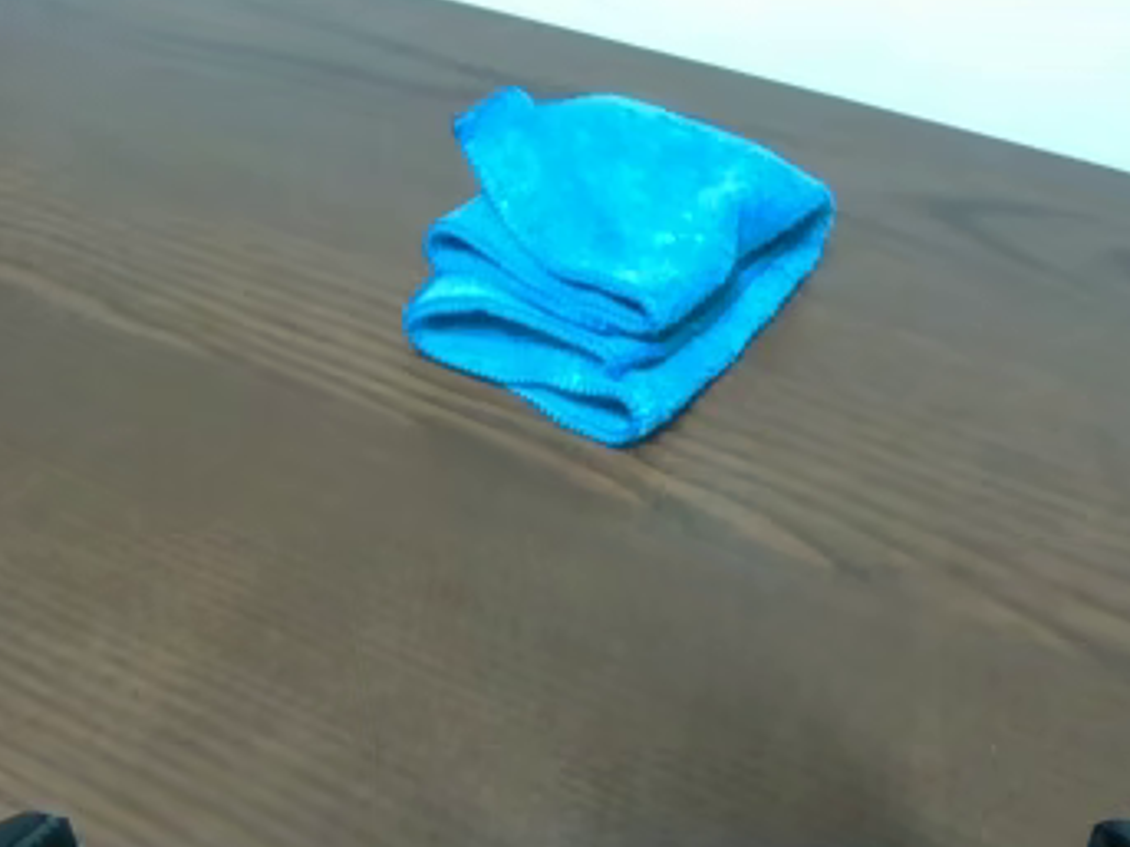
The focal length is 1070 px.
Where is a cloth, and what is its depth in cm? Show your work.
Pixel: (630, 248)
Endpoints: (465, 204), (760, 327)
Size in the image = √((760 − 465)² + (327 − 204)²) = 320 px
Real size ≈ 11.7 cm
Depth = focal length × real size / size in the image = 1070 × 11.7 / 320 = 39.1 cm
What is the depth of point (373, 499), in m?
0.327
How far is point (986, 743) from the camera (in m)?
0.283
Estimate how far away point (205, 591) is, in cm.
29.5
